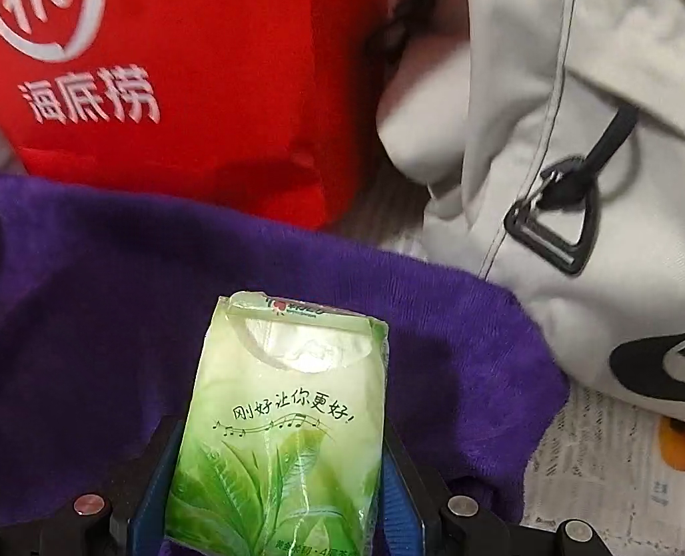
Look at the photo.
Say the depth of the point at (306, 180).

16.4 cm.

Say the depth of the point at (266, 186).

16.8 cm.

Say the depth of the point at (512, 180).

13.7 cm.

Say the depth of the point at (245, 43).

11.8 cm.

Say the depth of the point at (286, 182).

16.6 cm.

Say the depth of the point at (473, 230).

15.2 cm.

